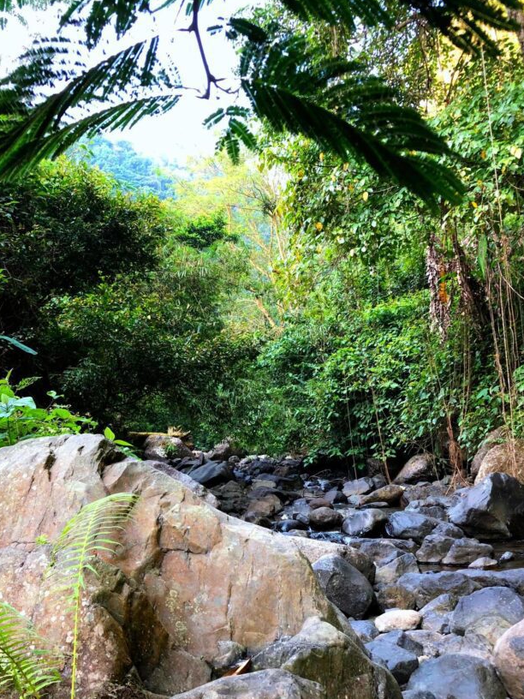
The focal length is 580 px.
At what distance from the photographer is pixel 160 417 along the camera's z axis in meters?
11.7

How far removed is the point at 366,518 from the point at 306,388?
19.4 ft

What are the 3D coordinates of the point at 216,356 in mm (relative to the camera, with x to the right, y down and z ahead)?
(-786, 134, 9960)

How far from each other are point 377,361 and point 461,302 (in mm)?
2687

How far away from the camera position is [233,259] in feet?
68.3

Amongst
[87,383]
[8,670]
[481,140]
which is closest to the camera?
[8,670]

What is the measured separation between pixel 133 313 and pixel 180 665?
6.99 m

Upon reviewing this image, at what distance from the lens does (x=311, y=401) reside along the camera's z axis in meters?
14.3

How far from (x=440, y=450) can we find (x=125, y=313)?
6.41 meters

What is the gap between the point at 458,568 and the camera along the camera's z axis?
20.6ft

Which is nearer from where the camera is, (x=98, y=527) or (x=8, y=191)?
(x=98, y=527)

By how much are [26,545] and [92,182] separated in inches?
298

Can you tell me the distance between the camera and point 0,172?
2.57 feet

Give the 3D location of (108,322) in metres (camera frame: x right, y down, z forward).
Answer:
(-2.26, -0.39, 8.56)

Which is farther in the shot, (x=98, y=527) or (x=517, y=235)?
(x=517, y=235)

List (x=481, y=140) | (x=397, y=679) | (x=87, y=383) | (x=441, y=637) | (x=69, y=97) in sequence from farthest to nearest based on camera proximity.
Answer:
(x=87, y=383)
(x=481, y=140)
(x=441, y=637)
(x=397, y=679)
(x=69, y=97)

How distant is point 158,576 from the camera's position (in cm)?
272

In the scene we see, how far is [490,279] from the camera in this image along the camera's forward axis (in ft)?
28.2

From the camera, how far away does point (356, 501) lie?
10671mm

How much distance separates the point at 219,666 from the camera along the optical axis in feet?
8.15

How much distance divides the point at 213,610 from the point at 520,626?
202 cm

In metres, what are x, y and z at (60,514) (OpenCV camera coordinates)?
(-0.99, 0.81, 2.82)
